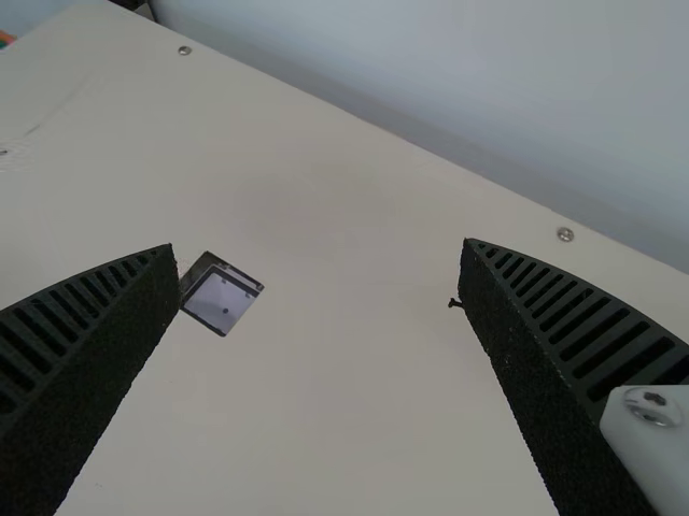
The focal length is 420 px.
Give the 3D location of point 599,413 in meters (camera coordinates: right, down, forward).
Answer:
(0.039, 0.024, 0.064)

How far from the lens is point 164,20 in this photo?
55.2 centimetres

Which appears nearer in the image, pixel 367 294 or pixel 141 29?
pixel 367 294

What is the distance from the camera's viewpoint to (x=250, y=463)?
28.2cm

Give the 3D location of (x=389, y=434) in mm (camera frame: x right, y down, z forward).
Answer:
(30, 123, 291)

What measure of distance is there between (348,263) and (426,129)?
0.620ft

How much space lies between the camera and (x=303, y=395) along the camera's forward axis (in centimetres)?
30.3

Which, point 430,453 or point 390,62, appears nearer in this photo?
point 430,453

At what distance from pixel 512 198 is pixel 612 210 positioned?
9.9cm

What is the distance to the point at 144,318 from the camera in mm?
104

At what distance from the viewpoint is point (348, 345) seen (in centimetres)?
32.1

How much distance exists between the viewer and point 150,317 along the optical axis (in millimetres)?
106

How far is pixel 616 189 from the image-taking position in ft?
1.246

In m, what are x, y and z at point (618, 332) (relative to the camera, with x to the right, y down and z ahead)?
(0.050, 0.014, 0.076)

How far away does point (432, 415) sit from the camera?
29.7 centimetres

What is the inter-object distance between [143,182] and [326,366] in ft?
0.797

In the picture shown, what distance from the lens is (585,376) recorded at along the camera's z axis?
71 mm

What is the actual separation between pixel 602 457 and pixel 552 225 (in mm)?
349

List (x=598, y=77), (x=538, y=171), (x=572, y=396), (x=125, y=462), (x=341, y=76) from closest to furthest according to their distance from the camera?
(x=572, y=396)
(x=125, y=462)
(x=598, y=77)
(x=538, y=171)
(x=341, y=76)

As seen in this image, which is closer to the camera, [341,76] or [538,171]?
[538,171]

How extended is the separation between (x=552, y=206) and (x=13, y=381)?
0.456 metres

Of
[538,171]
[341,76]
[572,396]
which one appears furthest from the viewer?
[341,76]

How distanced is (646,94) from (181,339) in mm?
396
